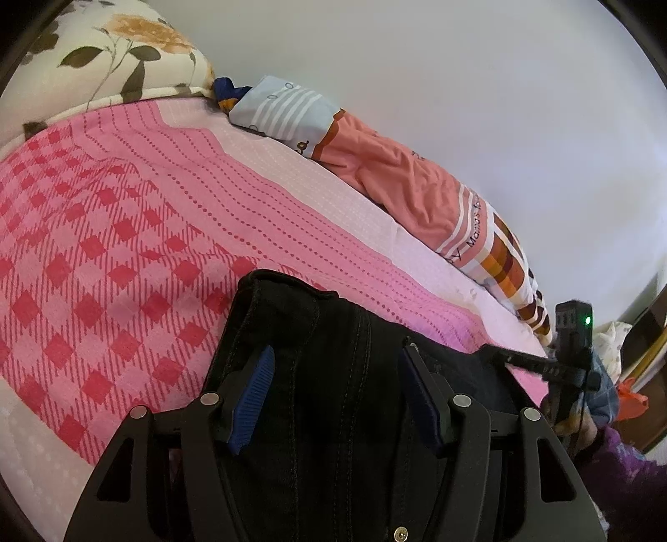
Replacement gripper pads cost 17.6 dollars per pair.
what depth is the pink bedspread seen at column 125, row 250 at
Measure in metres.
Answer: 0.106
how far away is the spot at pixel column 514, row 293 from the camera in this shot
Measure in metres.
Answer: 0.507
What's the depth of the spot at pixel column 129, row 199 in this frame (metres)?
Answer: 0.123
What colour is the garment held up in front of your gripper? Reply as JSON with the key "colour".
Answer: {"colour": "black"}
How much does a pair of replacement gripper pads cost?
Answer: A pair of replacement gripper pads costs 17.6 dollars.
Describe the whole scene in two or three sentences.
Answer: A dark garment is held up over a bed with a pink and white patterned cover, and a floral pillow lies at the upper left. A rolled or folded patterned fabric runs along the far side of the bed by a plain pale wall. At the right, a hand grips a black device with a small green light.
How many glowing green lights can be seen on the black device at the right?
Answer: Just one
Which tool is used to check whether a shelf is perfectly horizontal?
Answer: A spirit level
